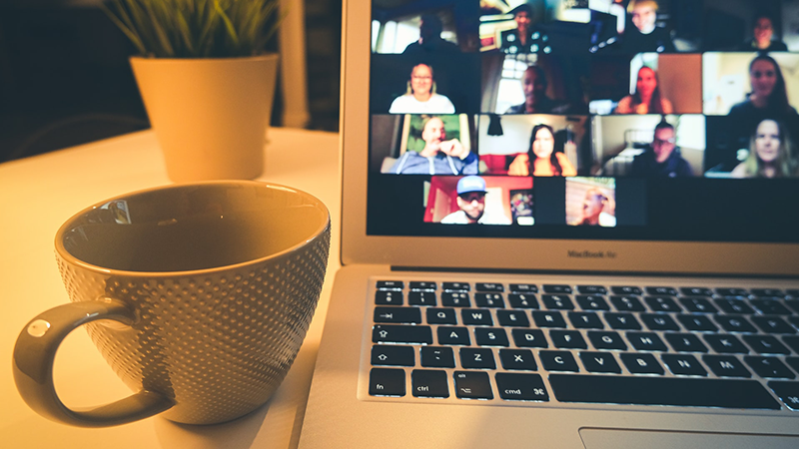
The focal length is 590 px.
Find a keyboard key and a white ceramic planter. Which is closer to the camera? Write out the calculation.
Keyboard key: at (661, 392), depth ≈ 24.4 cm
White ceramic planter: at (209, 113), depth ≈ 43.6 cm
Compare the depths: 24.4 < 43.6
Closer: keyboard key
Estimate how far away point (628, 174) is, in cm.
34.1
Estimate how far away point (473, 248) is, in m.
0.343
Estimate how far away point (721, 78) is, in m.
0.335
